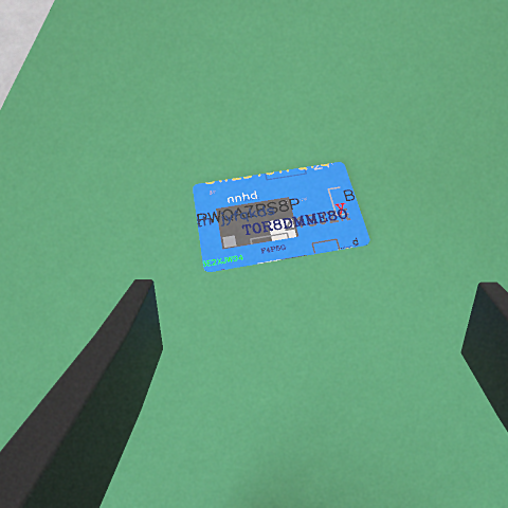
Identify whether the end effector should move up or down in the wrist image to point at the spot at (388, 93). Up
fingertips to the spot at (492, 144), full move in tool frame pls Right 5 inches, up 0 inches and forward 6 inches
In this image, is the card less than 6.5 inches from the tips of the fingers? Yes
How deep is the spot at (388, 93) relative to the fingertips, in the gripper's pointing direction? Approximately 8 inches
